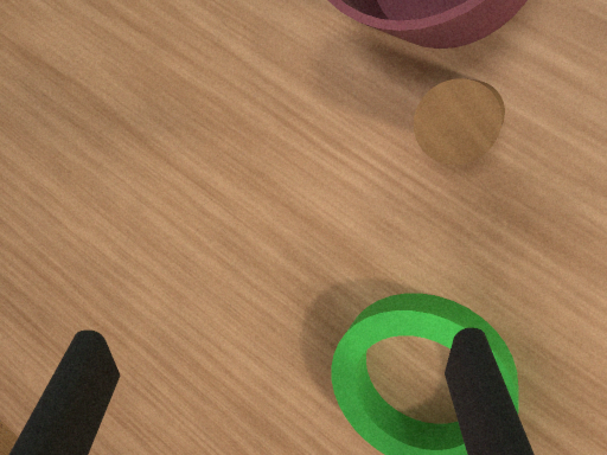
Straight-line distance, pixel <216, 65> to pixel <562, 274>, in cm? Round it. Roughly 23 centimetres in a straight line.
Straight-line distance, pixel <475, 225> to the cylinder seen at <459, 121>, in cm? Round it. Roughly 8 centimetres in a straight line.
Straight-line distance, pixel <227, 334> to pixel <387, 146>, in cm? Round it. Roughly 19 centimetres in a straight line.
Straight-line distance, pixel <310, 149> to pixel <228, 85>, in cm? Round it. Roughly 7 centimetres in a straight line.
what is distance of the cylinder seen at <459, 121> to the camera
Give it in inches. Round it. I'd say 7 inches.
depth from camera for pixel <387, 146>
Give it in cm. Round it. 25 centimetres from the camera.
